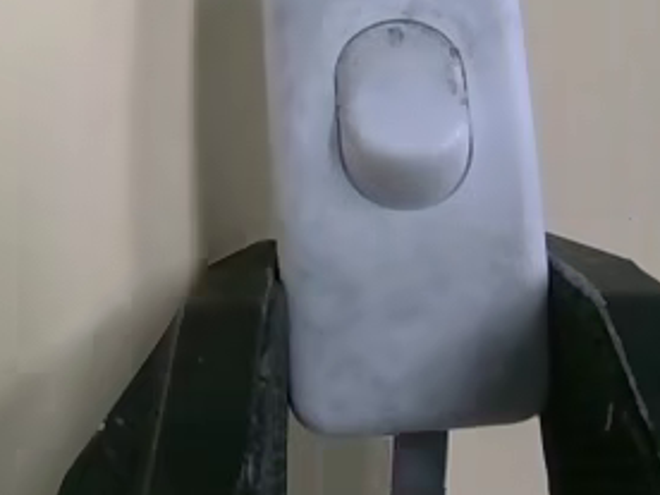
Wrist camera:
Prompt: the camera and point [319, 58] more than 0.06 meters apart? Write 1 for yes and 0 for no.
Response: 1

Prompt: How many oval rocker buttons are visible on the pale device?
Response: One.

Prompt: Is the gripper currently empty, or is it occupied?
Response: The gripper is occupied, as an object is positioned between its fingers.

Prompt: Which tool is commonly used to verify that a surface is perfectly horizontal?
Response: A spirit level.

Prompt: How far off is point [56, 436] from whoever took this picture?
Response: 0.091 meters

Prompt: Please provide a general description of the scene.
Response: A pale, rounded rectangular device with an oval rocker switch is positioned between two dark gripper fingers. A narrow dark strip is visible beneath the device, and the background is a plain beige surface.

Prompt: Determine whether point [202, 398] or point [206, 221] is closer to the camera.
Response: point [202, 398]

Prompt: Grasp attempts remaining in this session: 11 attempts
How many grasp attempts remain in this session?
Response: 11 attempts.

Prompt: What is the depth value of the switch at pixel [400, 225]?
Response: 0.085 meters

